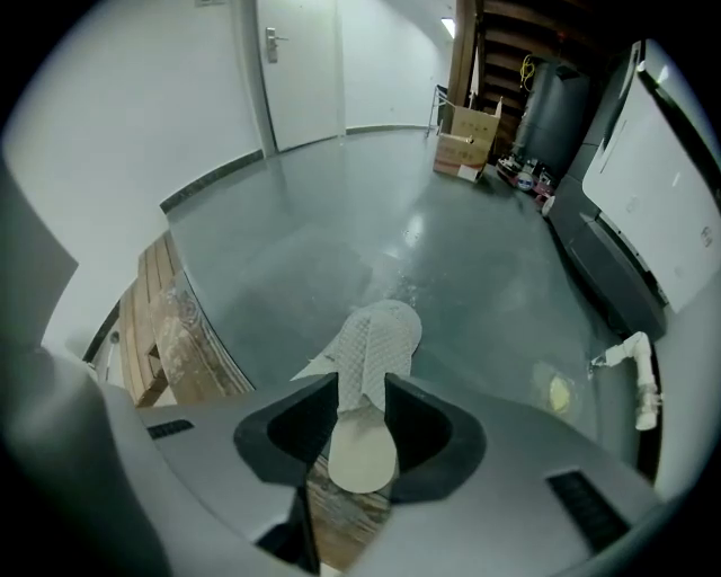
(1) Depth of the pale quilted slipper at pixel <376, 339> from the viewer? Tell me briefly.
Solution: 19.6 centimetres, roughly.
(2) What distance separates point <443, 259> from the camera? Tell me briefly.
Solution: The camera is 39.9 centimetres from point <443, 259>.
(3) How far is it from point <361, 242> over to the pale quilted slipper at pixel <376, 339>? Tell me briefly.
Solution: approx 30.1 centimetres
(4) Tell me which of point <410, 179> and point <393, 278> sits nearer to the lens. Tell me briefly.
Solution: Point <393, 278> is closer.
(5) Point <443, 259> to point <410, 179>, how far? Tell me briefly.
Solution: Somewhere around 57.2 centimetres.
